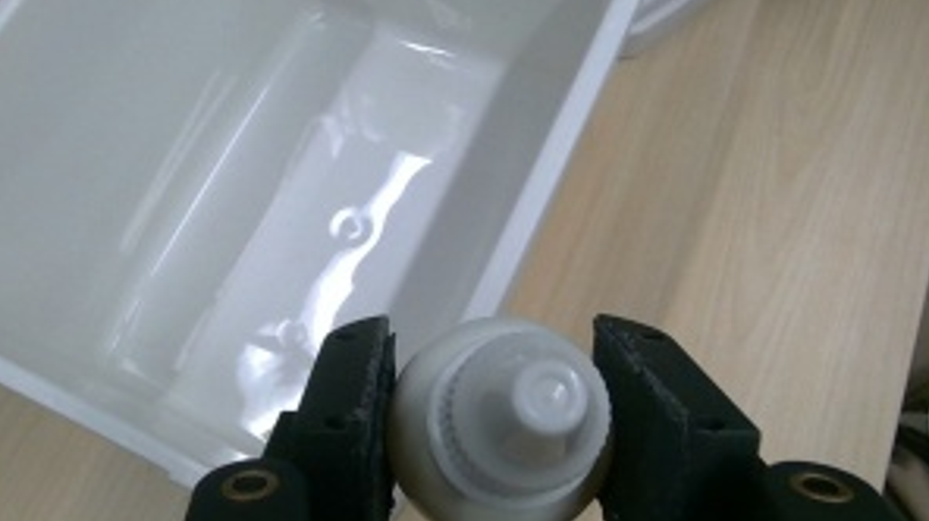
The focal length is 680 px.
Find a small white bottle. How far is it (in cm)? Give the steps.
Position in the image: (500, 403)
Edges: (390, 431), (607, 431)
Size in pixels = 607 - 390 = 217 px
Physical size ≈ 2.8 cm
Distance from the camera = focal length × physical size / size in pixels = 680 × 2.8 / 217 = 8.8 cm
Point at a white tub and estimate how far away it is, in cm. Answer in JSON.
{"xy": [224, 158], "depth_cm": 33.1}
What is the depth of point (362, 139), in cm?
33.1
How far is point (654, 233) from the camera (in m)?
0.310
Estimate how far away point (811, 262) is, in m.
0.302
